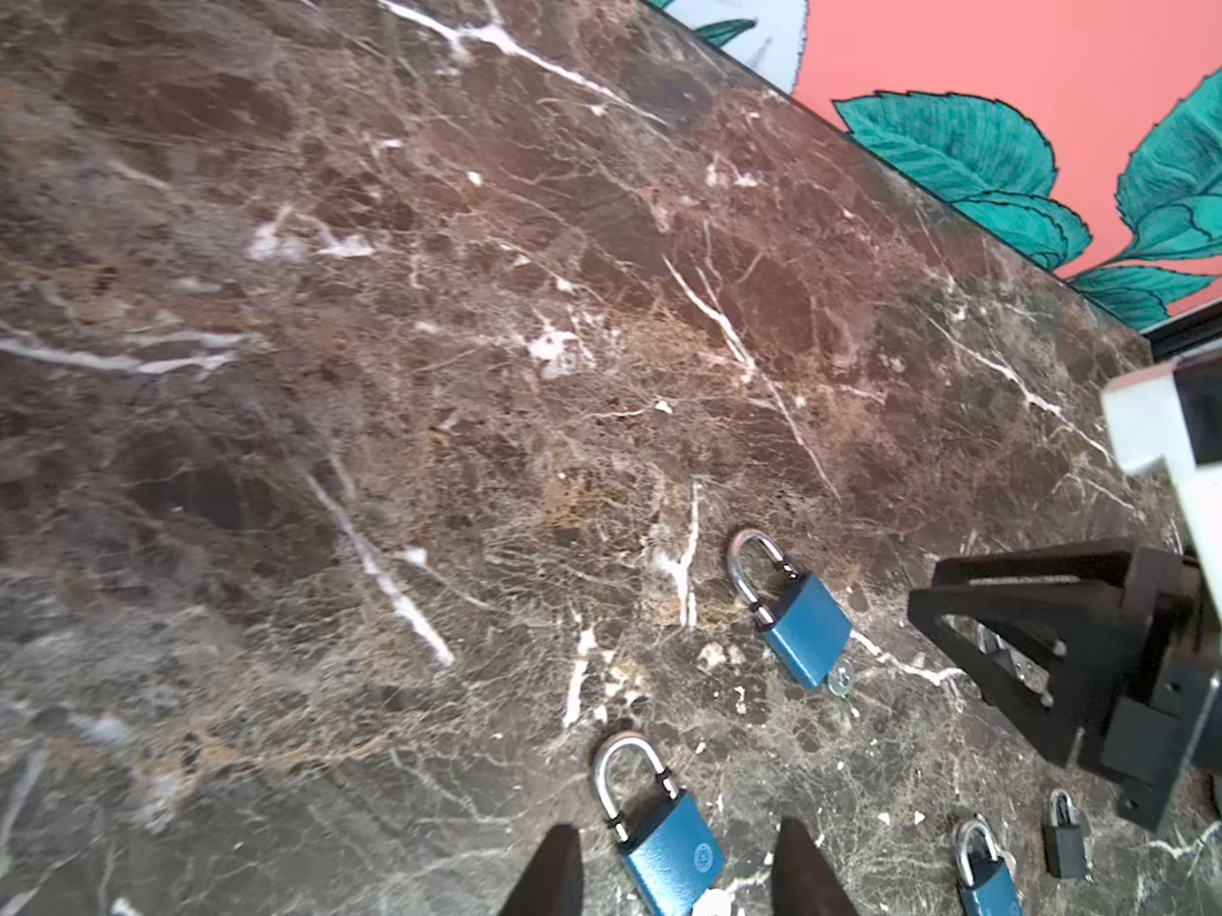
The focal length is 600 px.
Q1. Can you tell how far the black padlock near [1066, 842] is from the camera in cm?
A1. 39.1 cm

Q2. How far from the camera would you say the blue padlock near [806, 628] is in cm?
A2. 30.9 cm

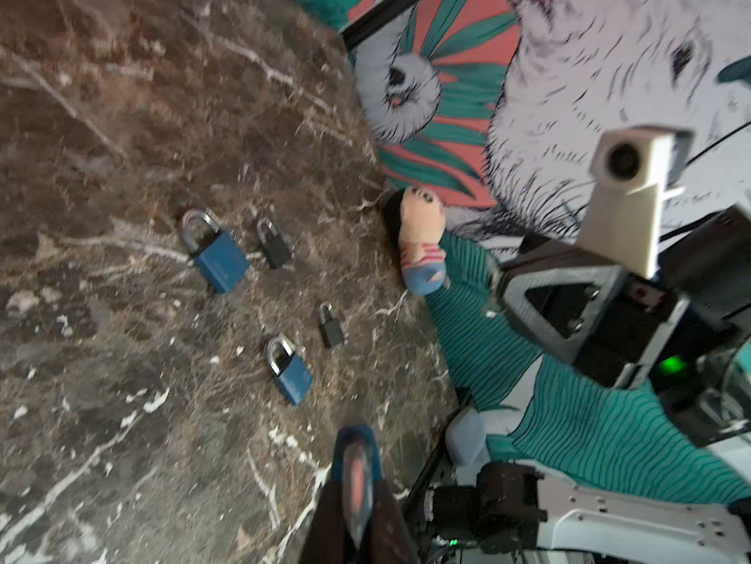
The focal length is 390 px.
Q3. Can you tell how far the small blue padlock near [222, 262] is from the camera in cm?
A3. 35.0 cm

Q4. How far from the camera would you say the black padlock near [277, 252] is in cm?
A4. 42.2 cm

